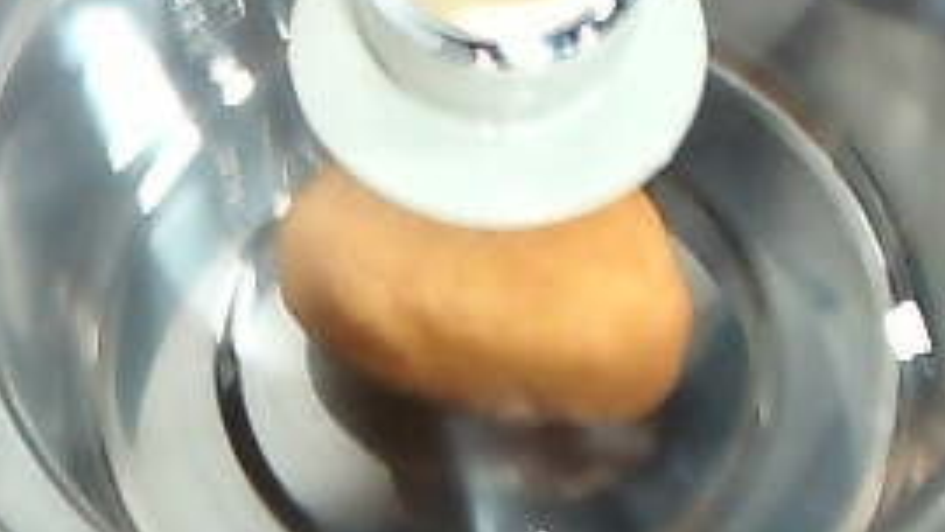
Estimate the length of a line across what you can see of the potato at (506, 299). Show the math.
Real size ≈ 8.8 cm
Edge pixels: (282, 282), (694, 315)
Apparent size = sqrt((694 - 282)^2 + (315 - 282)^2) = 413 px
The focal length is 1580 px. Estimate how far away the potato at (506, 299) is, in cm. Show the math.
Depth = focal length * real size / apparent size = 1580 * 8.8 / 413 = 33.7 cm
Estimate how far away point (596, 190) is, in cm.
26.5
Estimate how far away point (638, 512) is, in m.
0.389
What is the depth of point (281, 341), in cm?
39.1
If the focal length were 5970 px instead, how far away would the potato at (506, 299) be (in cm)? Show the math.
Depth = focal length * real size / apparent size = 5970 * 8.8 / 413 = 127.2 cm
